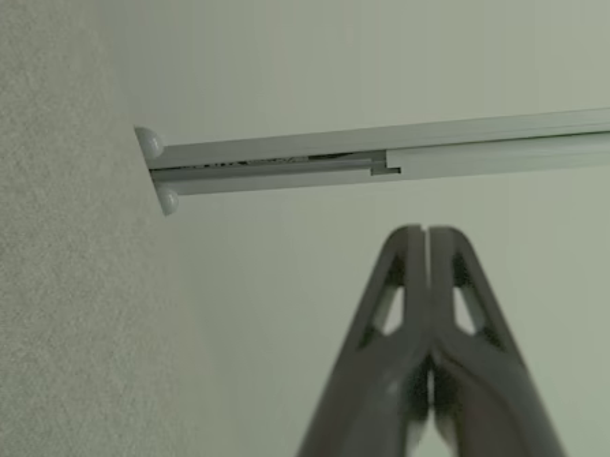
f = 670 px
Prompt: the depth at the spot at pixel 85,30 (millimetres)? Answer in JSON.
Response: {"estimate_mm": 350}

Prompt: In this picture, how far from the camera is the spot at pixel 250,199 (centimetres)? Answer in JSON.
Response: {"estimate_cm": 71.5}

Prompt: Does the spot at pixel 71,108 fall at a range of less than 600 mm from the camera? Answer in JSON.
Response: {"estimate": true}

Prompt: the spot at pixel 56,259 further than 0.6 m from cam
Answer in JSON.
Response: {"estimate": false}

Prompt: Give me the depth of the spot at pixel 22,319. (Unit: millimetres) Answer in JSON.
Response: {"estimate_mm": 268}

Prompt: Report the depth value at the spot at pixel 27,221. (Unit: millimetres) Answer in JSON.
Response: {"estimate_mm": 278}

